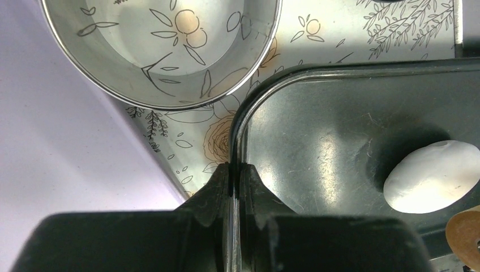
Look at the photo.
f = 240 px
Quick sanity check: is the dough at (433, 177) closer than 320 mm to the end effector tips? Answer: yes
